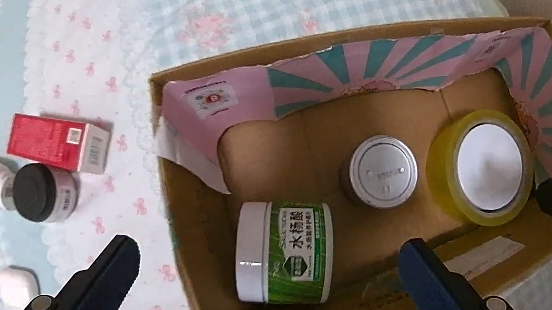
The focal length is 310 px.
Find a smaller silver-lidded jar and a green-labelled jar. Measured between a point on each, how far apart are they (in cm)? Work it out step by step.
Smaller silver-lidded jar: pixel (383, 176), depth: about 20.1 cm
Green-labelled jar: pixel (284, 252), depth: about 16.5 cm
Offset across the image: about 8.0 cm
Depth offset = 20.1 - 16.5 = 3.6 cm
Total distance = sqrt(offset across the image^2 + depth offset^2) = sqrt(8.0^2 + 3.6^2) = 8.8 cm
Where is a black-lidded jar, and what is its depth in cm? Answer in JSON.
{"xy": [43, 193], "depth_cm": 20.7}
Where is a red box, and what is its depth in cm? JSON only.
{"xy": [58, 144], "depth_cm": 21.8}
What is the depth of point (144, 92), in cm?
26.0
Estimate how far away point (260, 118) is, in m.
0.234
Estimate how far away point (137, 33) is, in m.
0.270
